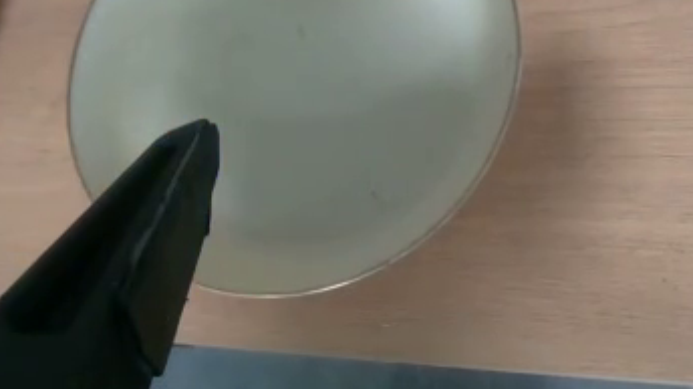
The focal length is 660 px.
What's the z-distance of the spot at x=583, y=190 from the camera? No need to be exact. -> 0.20 m
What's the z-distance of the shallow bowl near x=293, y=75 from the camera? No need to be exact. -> 0.24 m
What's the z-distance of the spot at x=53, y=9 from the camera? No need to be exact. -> 0.28 m
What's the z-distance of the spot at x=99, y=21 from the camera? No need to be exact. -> 0.24 m
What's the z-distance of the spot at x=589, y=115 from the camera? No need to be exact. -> 0.20 m
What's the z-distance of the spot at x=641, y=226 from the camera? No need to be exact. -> 0.19 m
